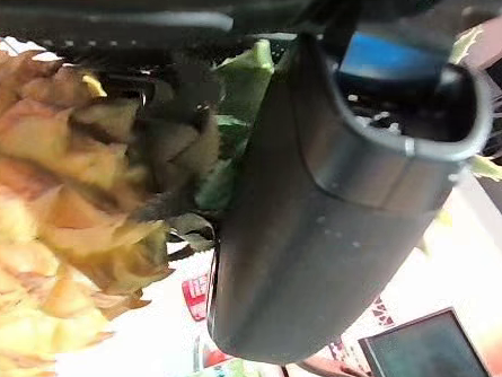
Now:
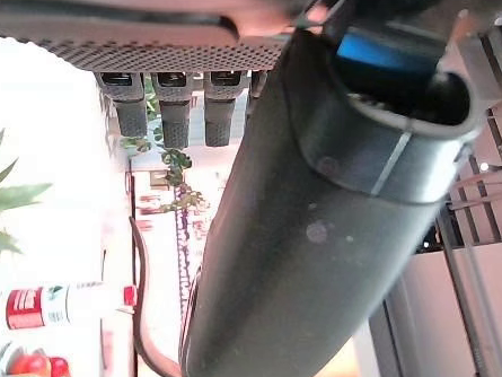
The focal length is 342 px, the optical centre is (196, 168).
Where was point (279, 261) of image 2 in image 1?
on the gripper
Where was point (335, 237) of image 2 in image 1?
on the gripper
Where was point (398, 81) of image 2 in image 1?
on the gripper
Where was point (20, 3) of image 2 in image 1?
on the gripper
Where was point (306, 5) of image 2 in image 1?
on the gripper
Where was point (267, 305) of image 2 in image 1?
on the gripper
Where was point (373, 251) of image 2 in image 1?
on the gripper
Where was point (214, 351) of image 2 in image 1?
on the gripper
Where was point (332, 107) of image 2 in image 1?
on the gripper
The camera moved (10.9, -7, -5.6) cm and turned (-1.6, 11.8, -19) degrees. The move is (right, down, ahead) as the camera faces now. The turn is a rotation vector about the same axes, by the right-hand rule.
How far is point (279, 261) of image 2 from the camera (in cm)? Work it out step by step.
In image 1: it moves with the camera, so can't triangulate
Depth ≈ 6.4 cm
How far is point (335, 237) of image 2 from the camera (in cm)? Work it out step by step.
In image 1: it moves with the camera, so can't triangulate
Depth ≈ 6.0 cm
